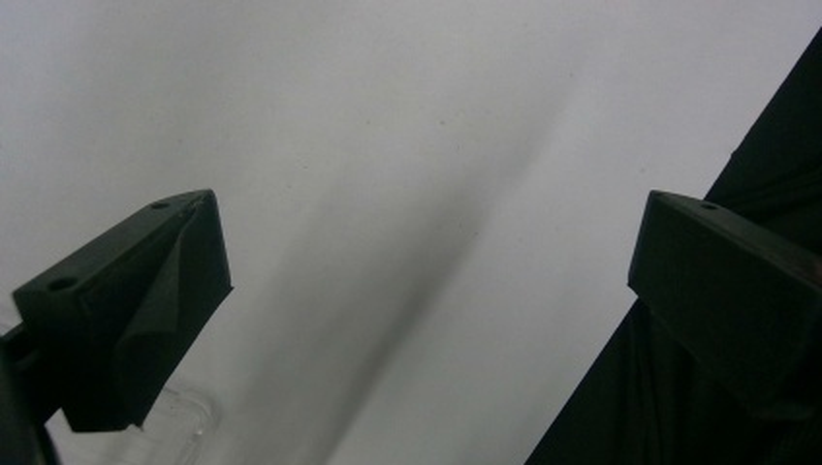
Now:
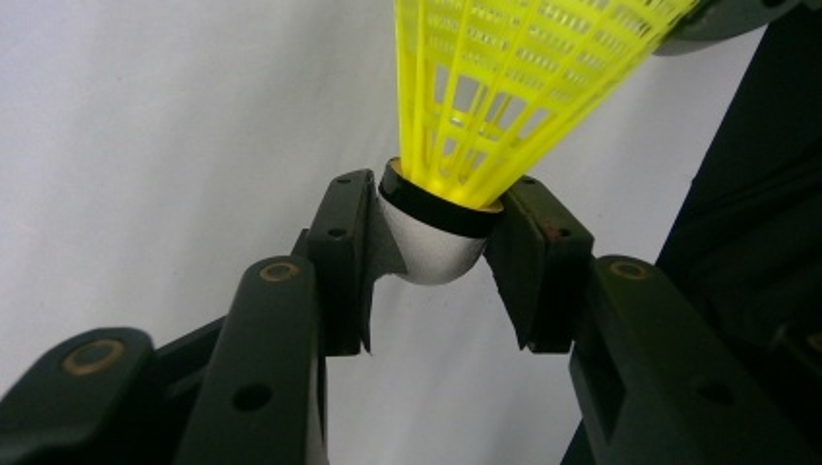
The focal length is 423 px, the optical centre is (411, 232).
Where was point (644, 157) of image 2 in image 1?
[694, 121]
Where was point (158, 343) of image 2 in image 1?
hidden
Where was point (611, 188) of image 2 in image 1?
[657, 146]
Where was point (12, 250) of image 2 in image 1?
out of view
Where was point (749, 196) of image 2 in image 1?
[741, 201]
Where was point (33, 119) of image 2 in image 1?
out of view
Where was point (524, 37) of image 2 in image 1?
out of view
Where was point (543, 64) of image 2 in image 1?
out of view
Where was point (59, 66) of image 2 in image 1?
out of view
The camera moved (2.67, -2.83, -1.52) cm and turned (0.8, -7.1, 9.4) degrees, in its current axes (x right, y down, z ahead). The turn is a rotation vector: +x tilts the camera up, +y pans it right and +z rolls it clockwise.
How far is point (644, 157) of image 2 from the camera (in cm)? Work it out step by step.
Match in image 1: (694, 121)
Lens distortion: small
With the camera's turn undone = (694, 121) rotated by (-0.8, 7.1, -9.4) degrees = (751, 64)
Shift in x = 751 - 644 = 107 px
Pixels from centre = 751 - 411 = 340 px
Depth = (focal length × move right - pixels from centre × move ahead) / shift = (423 × 2.67 - 340 × (-1.52)) / 107 = (1129.41 - (-516.8)) / 107 = 1646.21 / 107 = 15.4 cm
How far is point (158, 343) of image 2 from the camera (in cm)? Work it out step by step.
Match in image 1: hidden, so can't triangulate
Depth ≈ 14.9 cm
